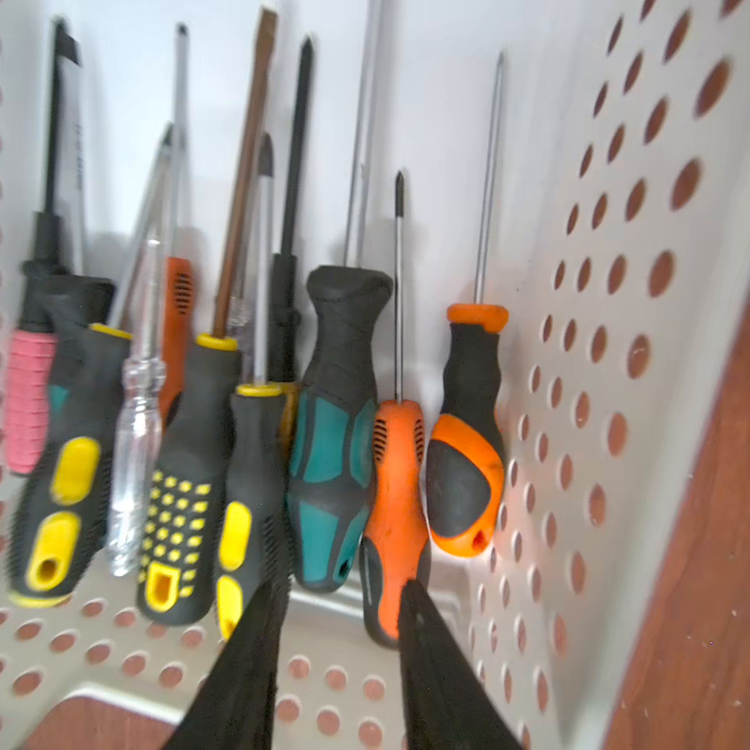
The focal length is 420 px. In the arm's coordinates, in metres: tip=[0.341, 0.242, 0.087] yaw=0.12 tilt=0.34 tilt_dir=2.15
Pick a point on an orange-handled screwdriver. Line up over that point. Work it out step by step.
Orange-handled screwdriver: pixel (396, 506)
Spot straight below the gripper: (357, 505)
Gap right in the image: about 0.013 m
Gap up in the image: about -0.005 m
Image right, in the arm's axes = (cos(yaw), sin(yaw)) = (cos(0.12), sin(0.12)) = (0.993, 0.120)
Image up, in the arm's axes = (-sin(yaw), cos(yaw)) = (-0.120, 0.993)
Move = gap right * image right + gap up * image up = 0.013 * (0.993, 0.120) + (-0.005) * (-0.120, 0.993) = (0.014, -0.003) m
Goal = tip + move = (0.341, 0.242) + (0.014, -0.003) = (0.355, 0.239) m
Length of the move = sqrt(0.014^2 + (-0.003)^2) = 0.014 m
Already lined up (within 0.02 m)? 0.014 < 0.02, so yes
